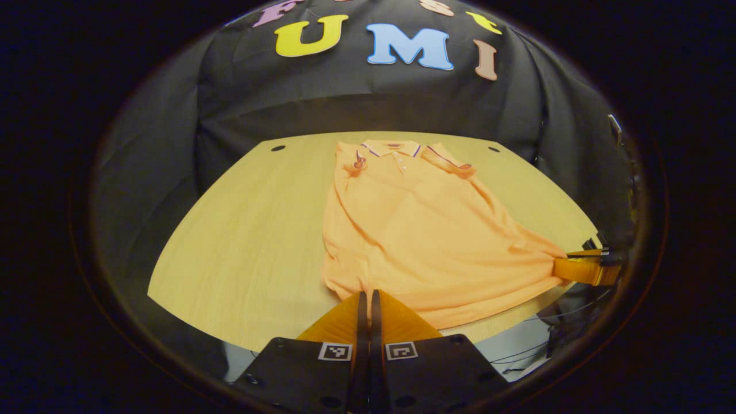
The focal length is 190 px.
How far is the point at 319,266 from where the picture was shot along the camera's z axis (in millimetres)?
219

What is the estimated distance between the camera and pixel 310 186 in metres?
0.37

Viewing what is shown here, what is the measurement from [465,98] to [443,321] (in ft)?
2.96

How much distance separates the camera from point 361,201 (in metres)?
0.32

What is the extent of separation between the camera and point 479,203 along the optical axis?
1.015 ft

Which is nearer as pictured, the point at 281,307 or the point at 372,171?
the point at 281,307

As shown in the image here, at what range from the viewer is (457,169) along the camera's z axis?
38.1 centimetres

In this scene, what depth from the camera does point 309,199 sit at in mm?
330

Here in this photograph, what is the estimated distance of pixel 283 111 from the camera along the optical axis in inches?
25.20

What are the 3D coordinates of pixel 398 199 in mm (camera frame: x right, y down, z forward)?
(54, -23, 319)

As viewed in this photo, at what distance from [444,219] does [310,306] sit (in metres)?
0.24

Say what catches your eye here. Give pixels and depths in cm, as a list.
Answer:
- booth wall (368, 103): 63.3 cm
- orange polo shirt (414, 230): 26.3 cm
- pale wooden desk (241, 241): 24.7 cm

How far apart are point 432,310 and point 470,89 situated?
3.029ft

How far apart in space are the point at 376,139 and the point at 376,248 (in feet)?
1.70

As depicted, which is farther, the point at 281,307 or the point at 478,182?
the point at 478,182

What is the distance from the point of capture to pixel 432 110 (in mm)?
641

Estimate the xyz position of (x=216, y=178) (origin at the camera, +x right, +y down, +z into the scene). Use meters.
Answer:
(-0.916, -0.226, 0.811)

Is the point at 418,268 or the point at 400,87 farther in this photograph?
the point at 400,87
